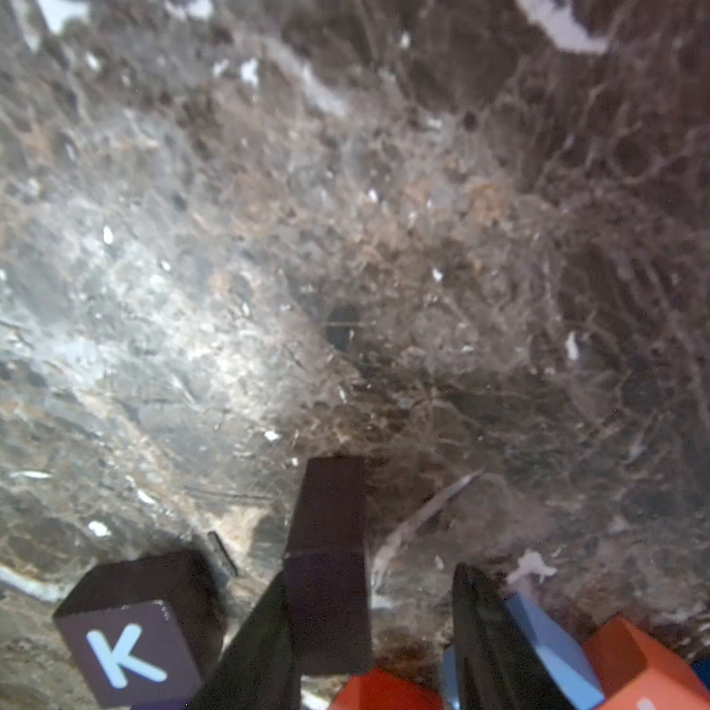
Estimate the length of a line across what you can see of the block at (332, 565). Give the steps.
Actual span ≈ 1.5 cm
Endpoints: (283, 568), (366, 564)
Span in the image = sqrt((366 - 283)^2 + (568 - 564)^2) = 83 px
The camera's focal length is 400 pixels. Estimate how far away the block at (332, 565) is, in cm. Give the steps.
Distance from the camera = focal length * actual span / span in the image = 400 * 1.5 / 83 = 7.2 cm
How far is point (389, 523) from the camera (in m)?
0.106
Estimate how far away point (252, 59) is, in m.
0.075
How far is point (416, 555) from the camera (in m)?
0.109
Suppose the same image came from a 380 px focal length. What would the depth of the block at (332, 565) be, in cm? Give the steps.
Distance from the camera = focal length * actual span / span in the image = 380 * 1.5 / 83 = 6.9 cm
